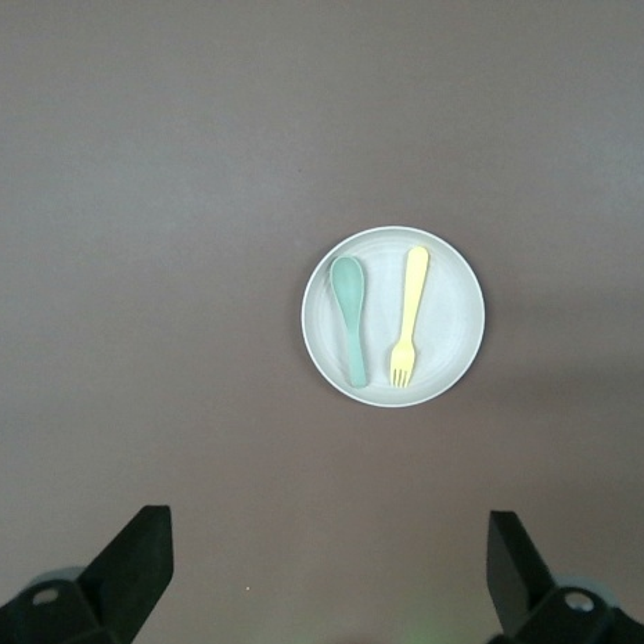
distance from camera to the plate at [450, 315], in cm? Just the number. 59.7
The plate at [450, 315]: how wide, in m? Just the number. 0.201
